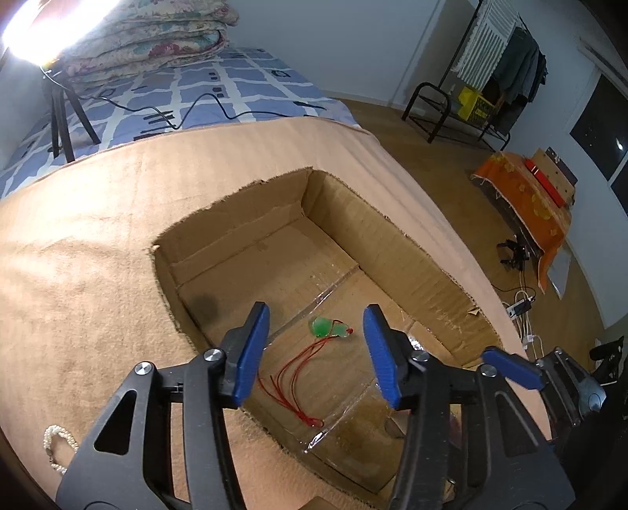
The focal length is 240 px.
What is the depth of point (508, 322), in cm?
26.5
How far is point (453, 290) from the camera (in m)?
0.185
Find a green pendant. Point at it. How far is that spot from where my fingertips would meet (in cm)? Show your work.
Where the fingertips would meet: pixel (314, 311), depth ≈ 13.1 cm
Green pendant: pixel (328, 328), depth ≈ 19.4 cm
Forward = object depth - fingertip depth = 19.4 - 13.1 = 6.3 cm
Right of the fingertips ≈ 1.1 cm
Down from the fingertips ≈ 3.2 cm
Straight-line distance = √(forward² + right² + down²) = √(6.3² + 1.1² + 3.2²) = 7.2 cm
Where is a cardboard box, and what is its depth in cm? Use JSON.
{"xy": [393, 239], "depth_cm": 20.7}
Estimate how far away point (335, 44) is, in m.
1.149
